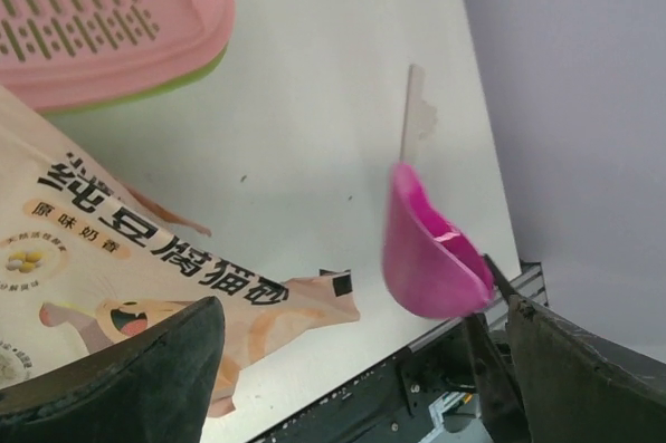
### The bag at (45,267) would fall on which page of a book spread, left or right, if the image is printed as-is?
Left

### Pushing the magenta scoop at (437,276) leftward: does that bring it nearer the image centre?
Yes

